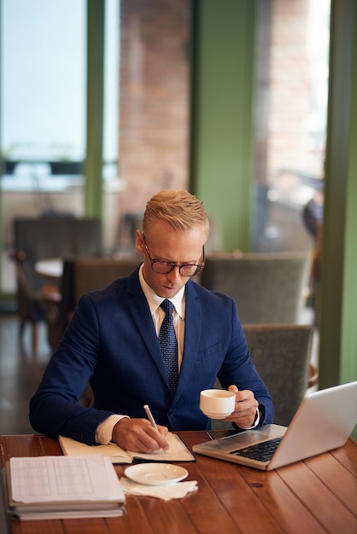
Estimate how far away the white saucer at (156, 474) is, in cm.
203.5
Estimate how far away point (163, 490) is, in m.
1.966
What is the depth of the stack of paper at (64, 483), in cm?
187.0
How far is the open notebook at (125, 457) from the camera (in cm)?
218.2
